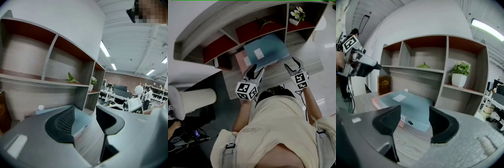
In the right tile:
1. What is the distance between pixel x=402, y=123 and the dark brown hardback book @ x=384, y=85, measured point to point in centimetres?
46.7
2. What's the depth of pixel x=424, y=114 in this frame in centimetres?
23.1
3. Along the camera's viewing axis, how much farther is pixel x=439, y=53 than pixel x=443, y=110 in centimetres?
26.2
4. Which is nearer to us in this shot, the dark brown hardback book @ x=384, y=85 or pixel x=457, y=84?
pixel x=457, y=84
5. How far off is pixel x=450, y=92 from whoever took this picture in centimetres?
34.7
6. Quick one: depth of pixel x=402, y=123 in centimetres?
21.8
